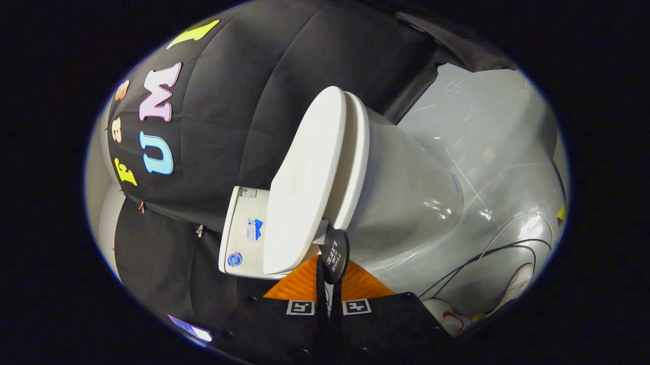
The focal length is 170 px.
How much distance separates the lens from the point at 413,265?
16.56 inches

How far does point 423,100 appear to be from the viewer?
55.1 cm

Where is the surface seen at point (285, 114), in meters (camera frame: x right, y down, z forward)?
(-0.167, -0.337, 0.575)

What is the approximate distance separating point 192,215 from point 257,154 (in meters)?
0.84

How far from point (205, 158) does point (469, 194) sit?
1.05m

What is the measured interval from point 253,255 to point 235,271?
0.08 meters

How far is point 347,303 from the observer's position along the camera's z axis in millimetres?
65

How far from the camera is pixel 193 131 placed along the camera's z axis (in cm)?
50.9

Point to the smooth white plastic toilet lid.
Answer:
(304,177)

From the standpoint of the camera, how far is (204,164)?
65.7 centimetres

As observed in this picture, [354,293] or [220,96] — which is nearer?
[354,293]

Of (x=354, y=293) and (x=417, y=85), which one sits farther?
(x=417, y=85)

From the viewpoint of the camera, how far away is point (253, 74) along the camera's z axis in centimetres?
41.0

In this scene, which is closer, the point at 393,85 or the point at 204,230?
the point at 393,85

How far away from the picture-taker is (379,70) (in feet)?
1.54

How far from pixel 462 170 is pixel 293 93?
0.65 m

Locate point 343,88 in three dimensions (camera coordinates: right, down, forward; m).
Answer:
(0.058, -0.444, 0.526)

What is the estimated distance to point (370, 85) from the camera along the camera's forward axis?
1.732ft
